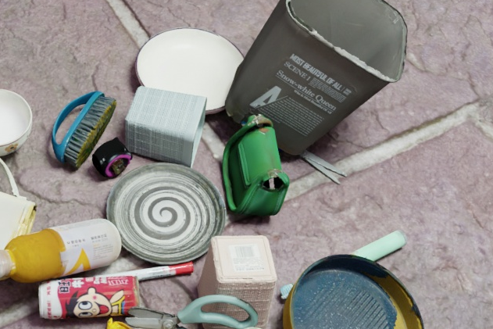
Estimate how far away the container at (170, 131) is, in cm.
111.8
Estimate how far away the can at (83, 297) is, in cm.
96.7
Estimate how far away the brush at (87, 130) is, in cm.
112.2
